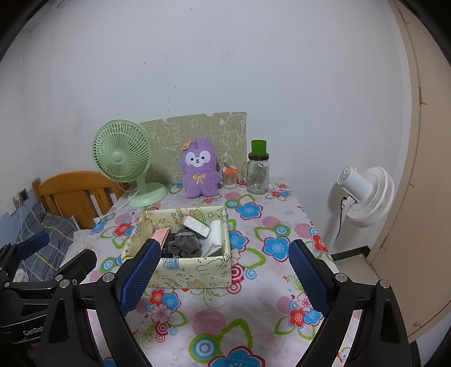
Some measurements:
Pick right or left: which side of the green desk fan at column 121, row 144 is the pale green cartoon-print fabric box at column 212, row 272 on in the image?
(A) right
(B) left
Answer: (A) right
Assuming the camera doesn't move, which way should the white floor fan at column 370, row 190 be pushed sideways so it sits in the horizontal centre of the image?
(A) right
(B) left
Answer: (B) left
With the purple plush toy at column 198, row 163 as reference, pick right or left: where is the white floor fan at column 370, row 190 in the image?
(A) left
(B) right
Answer: (B) right
Would carrying the pale green cartoon-print fabric box at column 212, row 272 to the purple plush toy at column 198, row 163 move it farther from the camera or closer to the camera?
(A) closer
(B) farther
Answer: (B) farther
